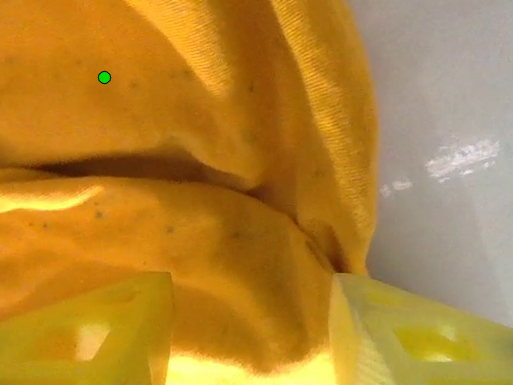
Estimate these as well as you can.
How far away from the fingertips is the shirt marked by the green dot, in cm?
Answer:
Around 7 cm.
